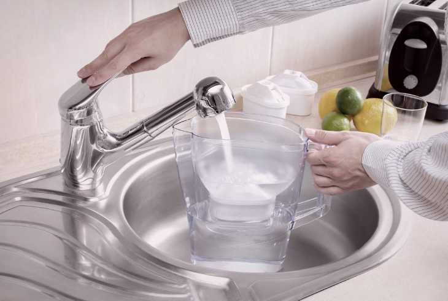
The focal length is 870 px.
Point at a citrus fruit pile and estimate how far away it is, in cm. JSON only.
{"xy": [355, 111], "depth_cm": 158.3}
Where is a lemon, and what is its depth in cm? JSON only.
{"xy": [375, 117], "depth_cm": 157.6}
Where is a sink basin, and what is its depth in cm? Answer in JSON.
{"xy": [303, 245], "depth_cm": 147.2}
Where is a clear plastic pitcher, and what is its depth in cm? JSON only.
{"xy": [244, 188], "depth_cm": 128.1}
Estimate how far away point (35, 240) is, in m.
1.24
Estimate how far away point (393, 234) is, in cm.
128.8
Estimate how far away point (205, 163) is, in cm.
128.6
